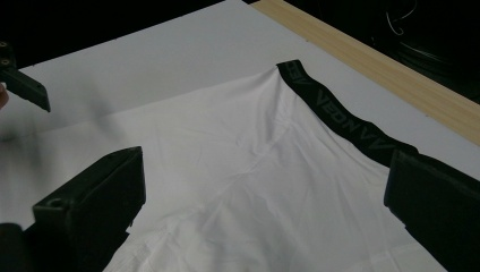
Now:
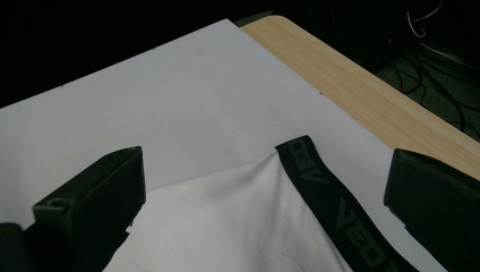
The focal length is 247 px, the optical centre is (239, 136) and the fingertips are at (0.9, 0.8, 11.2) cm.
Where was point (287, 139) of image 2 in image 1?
[283, 61]
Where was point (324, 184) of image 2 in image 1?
[309, 84]
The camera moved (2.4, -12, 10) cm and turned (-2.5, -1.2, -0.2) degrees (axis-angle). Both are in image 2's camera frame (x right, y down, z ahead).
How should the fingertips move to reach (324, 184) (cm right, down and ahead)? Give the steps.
Same point in image 1: (309, 84)
Lens distortion: small
Without the rotation = (309, 84) rotated by (2.5, 1.2, 0.2) degrees = (316, 73)
Parallax in y = 73 - 184 = -111 px
Pixels from centre = 73 - 136 = -63 px
Depth = (focal length * move down - pixels from centre * move ahead) / parallax = (247 * (-12) - (-63) * 10) / (-111) = (-2964 - (-630)) / (-111) = -2334 / (-111) = 21.0 cm
Right of the camera = (x - centre x) * depth / focal length = (324 - 239) * 21.0 / 247 = 7.2 cm
Down from the camera = (y - centre y) * depth / focal length = (184 - 136) * 21.0 / 247 = 4.1 cm
From the fingertips = (right, down, depth) - fingertips = (7.2, 4.1, 21.0) - (0.9, 0.8, 11.2) = (6.3, 3.3, 9.8) cm
Would the fingertips close on that exact spot? no
